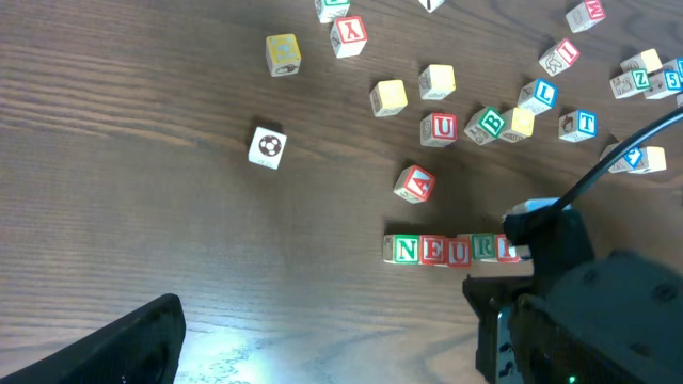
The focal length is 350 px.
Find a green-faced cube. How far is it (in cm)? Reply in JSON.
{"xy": [485, 127], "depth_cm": 40.3}
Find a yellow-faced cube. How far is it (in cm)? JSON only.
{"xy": [387, 95], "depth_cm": 37.8}
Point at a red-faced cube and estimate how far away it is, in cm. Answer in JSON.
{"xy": [440, 123], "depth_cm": 38.9}
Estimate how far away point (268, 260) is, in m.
0.352
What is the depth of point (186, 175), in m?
0.344
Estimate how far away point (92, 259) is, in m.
0.314
